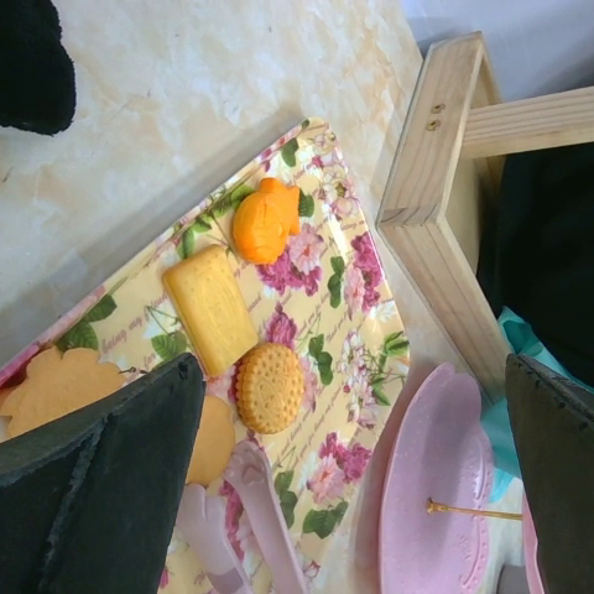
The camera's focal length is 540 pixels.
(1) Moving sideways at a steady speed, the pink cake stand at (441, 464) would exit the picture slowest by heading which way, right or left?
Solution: left
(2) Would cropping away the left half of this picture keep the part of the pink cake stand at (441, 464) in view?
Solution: yes
